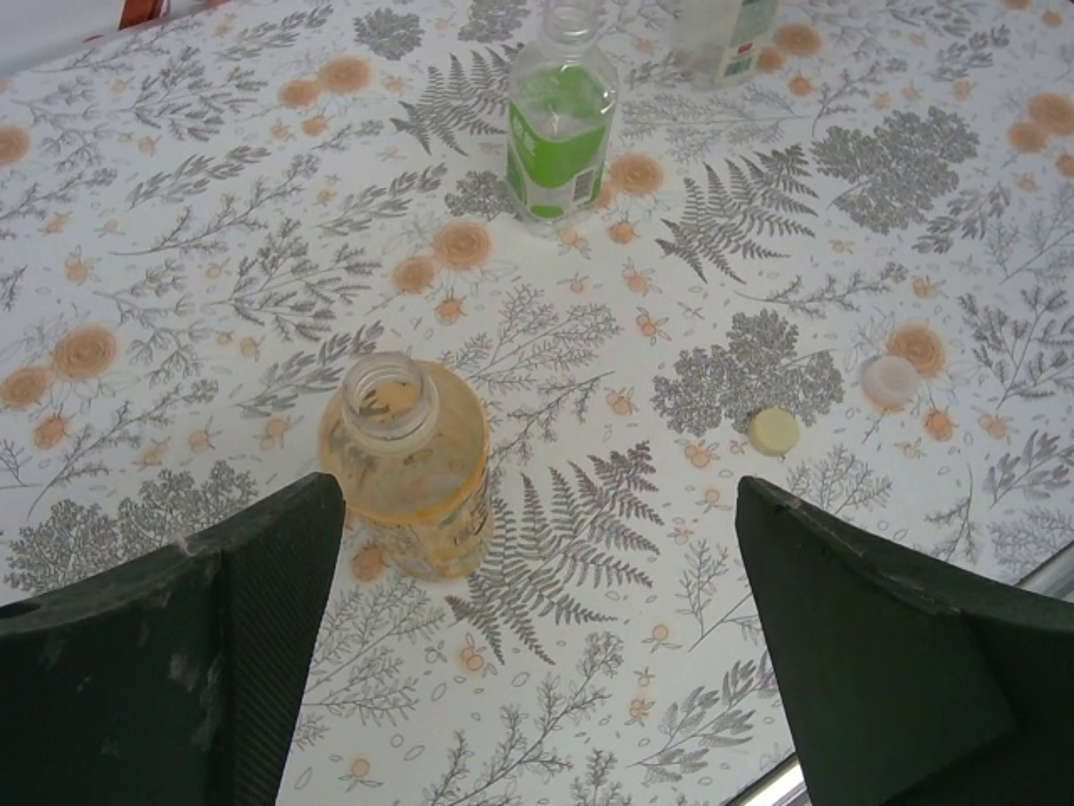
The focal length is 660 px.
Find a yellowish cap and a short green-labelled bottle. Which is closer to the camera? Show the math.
Yellowish cap: at (774, 432), depth ≈ 41.4 cm
Short green-labelled bottle: at (564, 83), depth ≈ 36.9 cm
Depths: 36.9 < 41.4
Answer: short green-labelled bottle
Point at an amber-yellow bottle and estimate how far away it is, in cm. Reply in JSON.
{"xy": [405, 427], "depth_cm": 20.1}
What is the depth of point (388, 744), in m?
0.35
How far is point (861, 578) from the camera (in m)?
0.09
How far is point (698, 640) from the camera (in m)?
0.37
